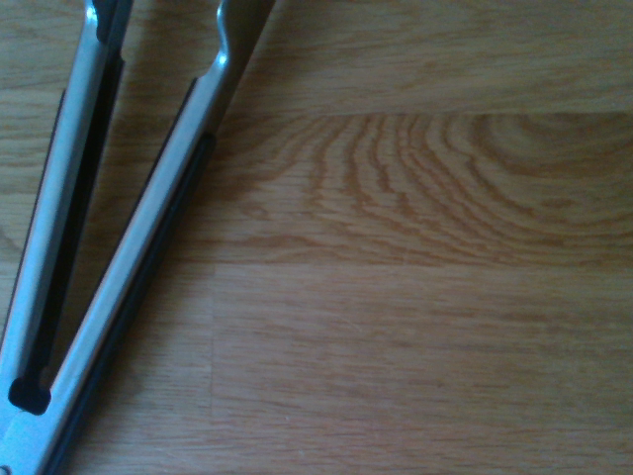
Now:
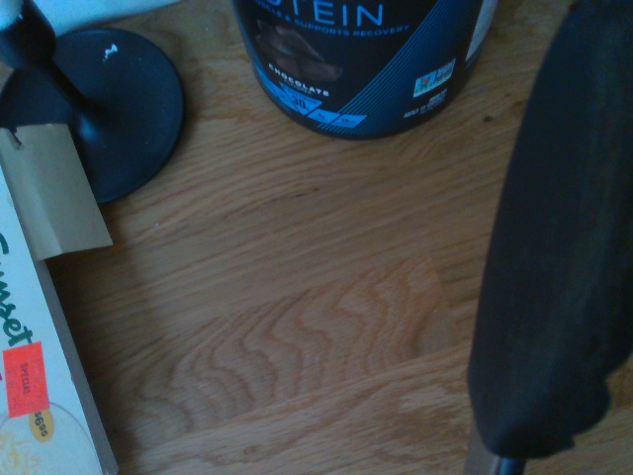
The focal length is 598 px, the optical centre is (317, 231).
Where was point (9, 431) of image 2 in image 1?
out of view
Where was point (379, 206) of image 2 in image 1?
out of view
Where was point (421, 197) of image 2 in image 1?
out of view
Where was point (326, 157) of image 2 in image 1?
out of view
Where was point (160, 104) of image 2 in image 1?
out of view
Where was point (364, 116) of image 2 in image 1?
out of view
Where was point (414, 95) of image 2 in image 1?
out of view
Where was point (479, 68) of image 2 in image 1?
out of view
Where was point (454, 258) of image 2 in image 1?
out of view
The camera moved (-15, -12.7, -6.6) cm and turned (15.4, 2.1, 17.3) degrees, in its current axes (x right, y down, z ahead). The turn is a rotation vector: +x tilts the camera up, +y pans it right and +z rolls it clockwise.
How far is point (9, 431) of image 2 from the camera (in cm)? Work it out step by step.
Match in image 1: out of view, so can't triangulate
Estimated depth ≈ 27.2 cm
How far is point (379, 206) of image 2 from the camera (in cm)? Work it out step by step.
Match in image 1: out of view, so can't triangulate
Estimated depth ≈ 31.8 cm
